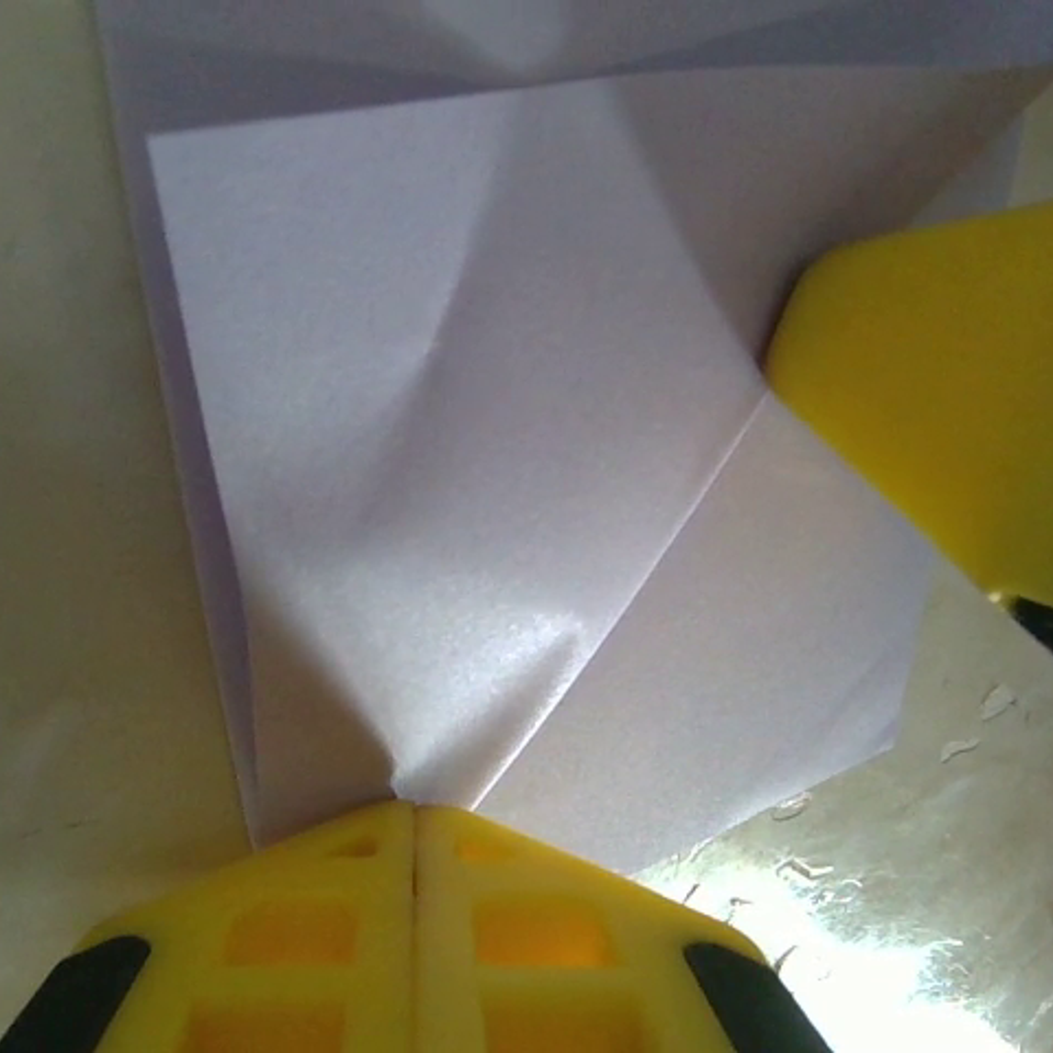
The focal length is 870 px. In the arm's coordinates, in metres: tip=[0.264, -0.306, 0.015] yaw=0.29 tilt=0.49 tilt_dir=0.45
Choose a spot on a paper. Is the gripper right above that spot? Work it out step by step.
Paper: pixel (538, 575)
Where the gripper would land: (408, 838)
Gap right in the picture ≈ 0.014 m
Gap up in the picture ≈ 0.029 m
Picture right, in the arm's axes = (cos(yaw), sin(yaw)) = (cos(0.29), sin(0.29)) = (0.958, 0.286)
Picture up, in the arm's axes = (-sin(yaw), cos(yaw)) = (-0.286, 0.958)
Move = gap right · picture right + gap up · picture up = 0.014 · (0.958, 0.286) + 0.029 · (-0.286, 0.958) = (0.005, 0.032) m
Target = tip + move = (0.264, -0.306) + (0.005, 0.032) = (0.269, -0.274) m
Distance to move = √(0.005² + 0.032²) = 0.032 m
Lined up (within 0.02 m)? 0.032 ≥ 0.02, so no
